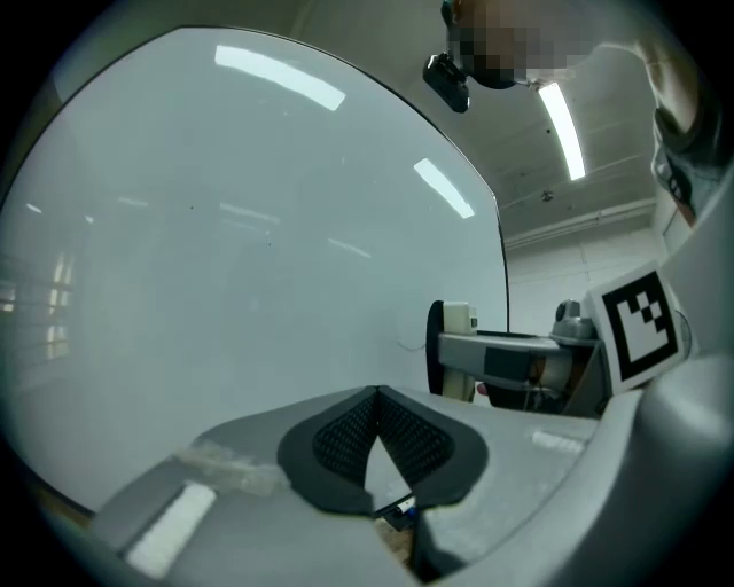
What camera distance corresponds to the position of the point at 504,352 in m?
0.10

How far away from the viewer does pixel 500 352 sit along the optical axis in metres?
0.10

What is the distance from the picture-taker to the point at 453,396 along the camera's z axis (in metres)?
0.14

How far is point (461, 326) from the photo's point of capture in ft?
0.47

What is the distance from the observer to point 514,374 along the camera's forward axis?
90 millimetres

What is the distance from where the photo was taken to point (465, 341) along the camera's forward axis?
0.12 metres

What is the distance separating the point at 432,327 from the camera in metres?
0.15

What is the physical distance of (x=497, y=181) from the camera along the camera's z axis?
1.96 metres
